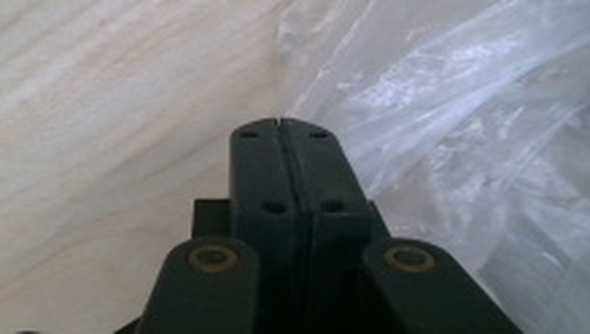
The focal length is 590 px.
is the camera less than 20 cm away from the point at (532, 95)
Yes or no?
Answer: yes
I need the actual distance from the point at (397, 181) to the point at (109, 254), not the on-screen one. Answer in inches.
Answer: 2.4
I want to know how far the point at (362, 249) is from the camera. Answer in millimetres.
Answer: 85
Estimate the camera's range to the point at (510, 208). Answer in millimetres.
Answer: 118
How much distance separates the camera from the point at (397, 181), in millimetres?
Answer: 117
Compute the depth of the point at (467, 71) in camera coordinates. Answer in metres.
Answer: 0.118
